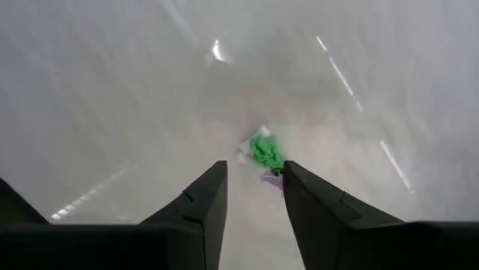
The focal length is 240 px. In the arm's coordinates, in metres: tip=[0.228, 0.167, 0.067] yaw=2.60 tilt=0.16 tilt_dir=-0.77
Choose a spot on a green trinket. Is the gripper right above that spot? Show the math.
Green trinket: pixel (262, 152)
Going straight down, the gripper lands at: (268, 128)
Offset right in the picture ≈ -0.004 m
Offset up in the picture ≈ -0.015 m
Picture right, in the arm's axes = (cos(yaw), sin(yaw)) = (cos(2.60), sin(2.60)) = (-0.857, 0.516)
Picture up, in the arm's axes = (-sin(yaw), cos(yaw)) = (-0.516, -0.857)
Move = offset right · picture right + offset up · picture up = -0.004 · (-0.857, 0.516) + (-0.015) · (-0.516, -0.857) = (0.011, 0.011) m
New position = tip + move = (0.228, 0.167) + (0.011, 0.011) = (0.239, 0.178) m
Length of the move = √(0.011² + 0.011²) = 0.016 m
Lined up (within 0.02 m)? 0.016 < 0.02, so yes
